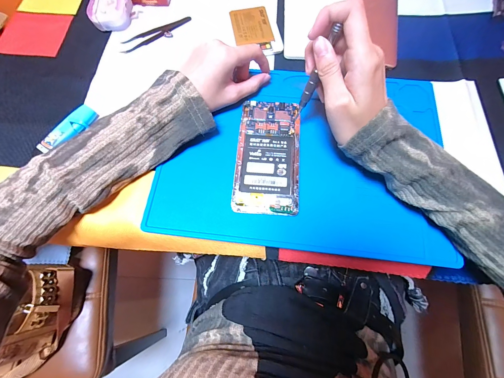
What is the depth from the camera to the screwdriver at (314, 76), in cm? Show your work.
Edge pixels: (340, 23), (294, 121)
Real span across the line of sight ≈ 10.5 cm
Apparent span = √((340 - 294)² + (121 - 23)²) = 108 px
Focal length ≈ 250 px
Distance = focal length × real span / apparent span = 250 × 10.5 / 108 = 24.3 cm
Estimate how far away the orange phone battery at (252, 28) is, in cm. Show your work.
Edge pixels: (252, 7), (260, 44)
Real span across the line of sight ≈ 5.5 cm
Apparent span = √((260 - 252)² + (44 - 7)²) = 38 px
Distance = focal length × real span / apparent span = 250 × 5.5 / 38 = 36.2 cm
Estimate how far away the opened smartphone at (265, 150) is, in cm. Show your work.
Edge pixels: (269, 102), (264, 214)
Real span across the line of sight ≈ 12.8 cm
Apparent span = √((269 - 264)² + (214 - 102)²) = 112 px
Distance = focal length × real span / apparent span = 250 × 12.8 / 112 = 28.6 cm
